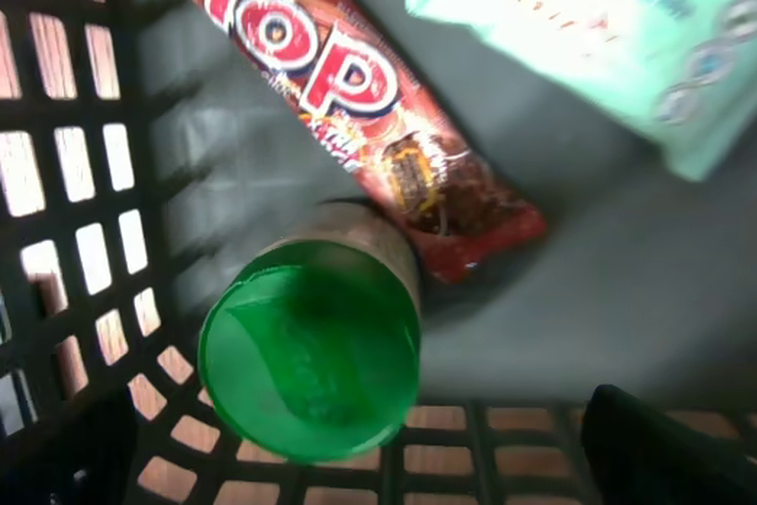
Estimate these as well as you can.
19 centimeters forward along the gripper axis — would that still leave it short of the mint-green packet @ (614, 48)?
No.
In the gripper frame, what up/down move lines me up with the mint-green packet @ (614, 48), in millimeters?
Up 62 millimeters.
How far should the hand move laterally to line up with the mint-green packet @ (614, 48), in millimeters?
Right 91 millimeters.
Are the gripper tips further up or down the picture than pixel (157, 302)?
Down.
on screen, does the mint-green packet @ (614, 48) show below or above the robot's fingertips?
Above.
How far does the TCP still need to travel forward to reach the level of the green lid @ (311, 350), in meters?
0.037 meters.
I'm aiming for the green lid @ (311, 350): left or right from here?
Left.
